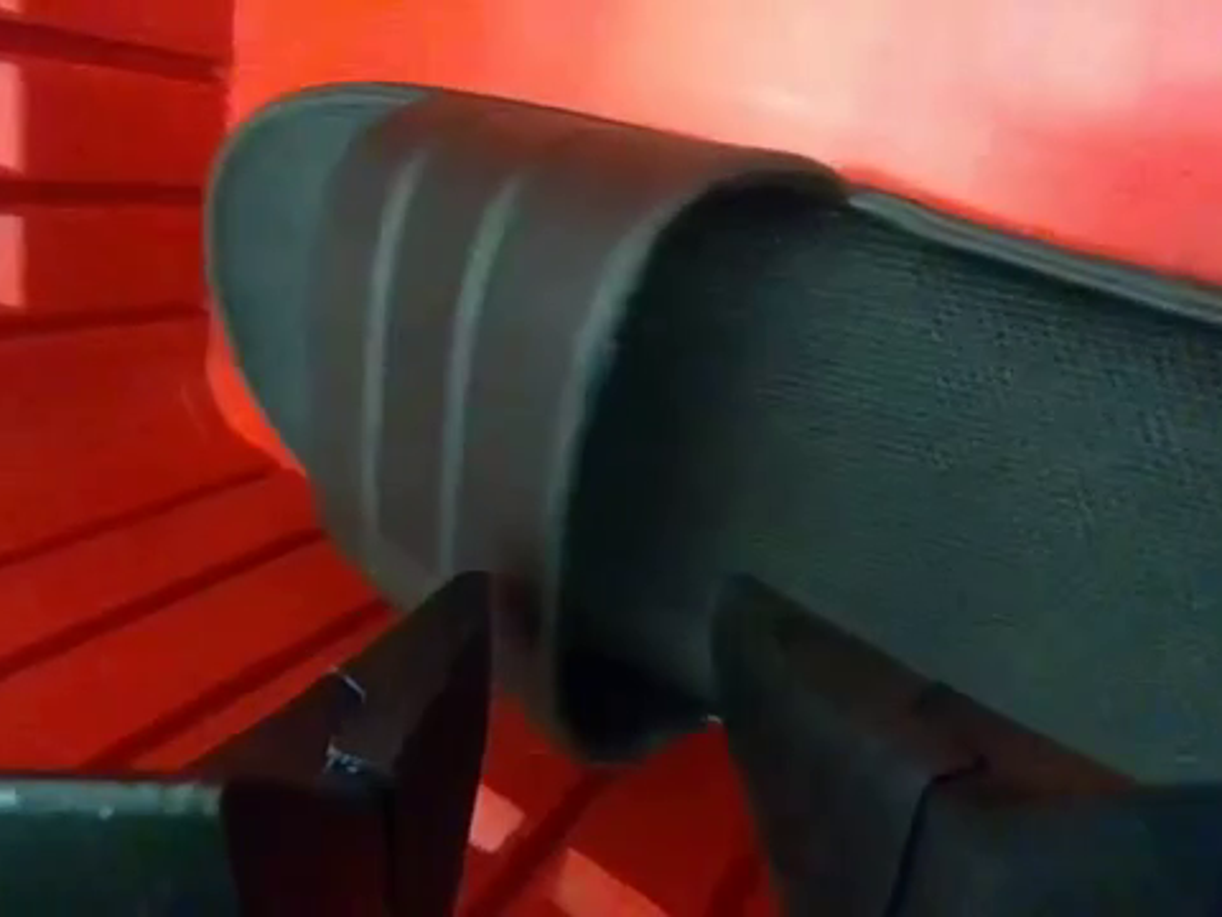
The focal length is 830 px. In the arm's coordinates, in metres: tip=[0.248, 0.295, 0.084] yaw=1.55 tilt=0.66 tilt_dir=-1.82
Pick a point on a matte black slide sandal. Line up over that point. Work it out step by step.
Matte black slide sandal: at (780, 436)
Where the gripper would land: (701, 556)
Gap right in the image ≈ 0.009 m
Gap up in the image ≈ 0.020 m
Image right, in the arm's axes = (cos(yaw), sin(yaw)) = (cos(1.55), sin(1.55)) = (0.021, 1.000)
Image up, in the arm's axes = (-sin(yaw), cos(yaw)) = (-1.000, 0.021)
Move = gap right × image right + gap up × image up = 0.009 × (0.021, 1.000) + 0.020 × (-1.000, 0.021) = (-0.020, 0.009) m
Goal = tip + move = (0.248, 0.295) + (-0.020, 0.009) = (0.228, 0.304) m
Length of the move = √((-0.020)² + 0.009²) = 0.022 m
Lined up to begin with (within 0.02 m)? 0.022 ≥ 0.02, so no
